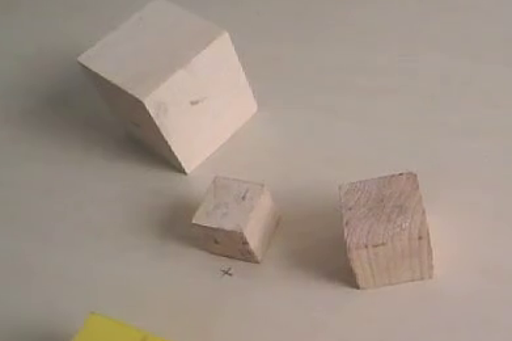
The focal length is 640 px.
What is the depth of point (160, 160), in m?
0.51
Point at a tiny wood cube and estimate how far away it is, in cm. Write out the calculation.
Pixel: (235, 220)
Edge pixels: (220, 254), (252, 182)
Size in pixels = sqrt((252 - 220)^2 + (254 - 182)^2) = 79 px
Real size ≈ 5.5 cm
Distance from the camera = focal length * real size / size in pixels = 640 * 5.5 / 79 = 44.6 cm
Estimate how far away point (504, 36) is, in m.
0.52
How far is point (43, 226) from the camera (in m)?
0.49
